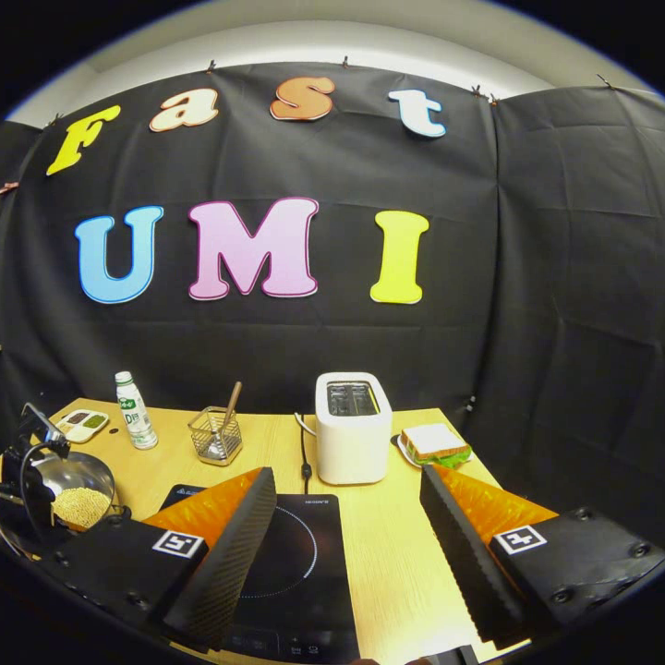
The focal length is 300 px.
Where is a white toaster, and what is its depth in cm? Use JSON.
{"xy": [355, 417], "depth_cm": 46.8}
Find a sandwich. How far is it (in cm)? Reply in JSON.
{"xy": [432, 444], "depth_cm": 54.2}
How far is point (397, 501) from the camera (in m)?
0.442
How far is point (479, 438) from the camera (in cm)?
101.3
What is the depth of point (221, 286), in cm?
79.3
